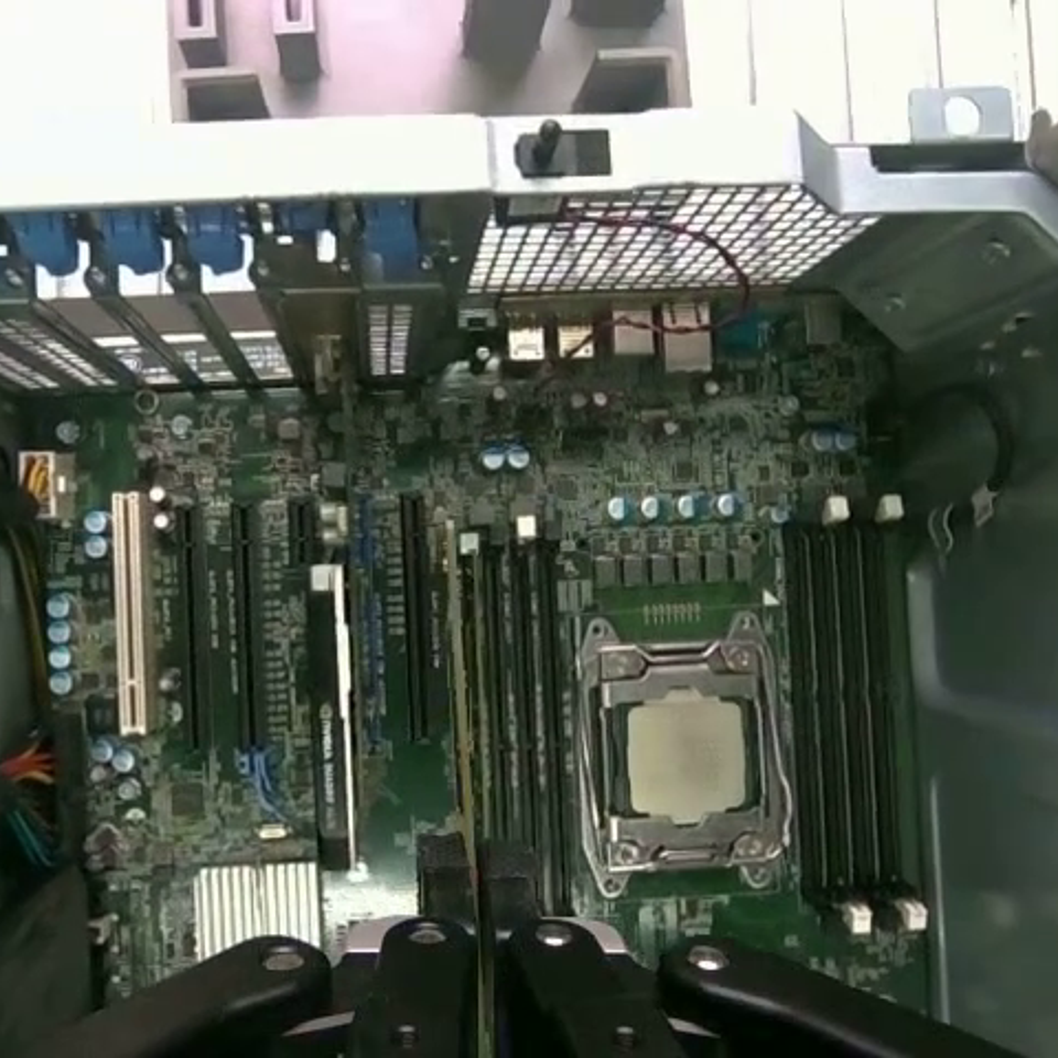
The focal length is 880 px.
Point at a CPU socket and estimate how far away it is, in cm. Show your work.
Pixel: (682, 752)
Endpoints: (671, 644), (691, 866)
Apparent size = sqrt((691 - 671)^2 + (866 - 644)^2) = 223 px
Physical size: about 8.2 cm
Depth = focal length * physical size / apparent size = 880 * 8.2 / 223 = 32.4 cm
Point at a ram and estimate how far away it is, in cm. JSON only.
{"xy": [463, 708], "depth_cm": 31.7}
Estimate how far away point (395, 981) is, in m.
0.102
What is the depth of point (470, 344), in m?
0.319
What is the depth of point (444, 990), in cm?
10.0
